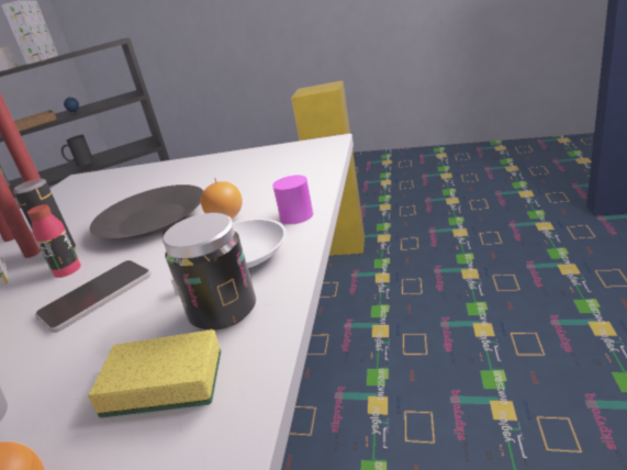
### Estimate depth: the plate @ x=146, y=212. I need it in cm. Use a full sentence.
The plate @ x=146, y=212 has a depth from the camera of 86.0 centimetres.

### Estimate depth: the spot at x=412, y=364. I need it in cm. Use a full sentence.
The spot at x=412, y=364 has a depth from the camera of 146.0 centimetres.

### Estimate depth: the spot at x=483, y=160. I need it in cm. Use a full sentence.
The spot at x=483, y=160 has a depth from the camera of 272.7 centimetres.

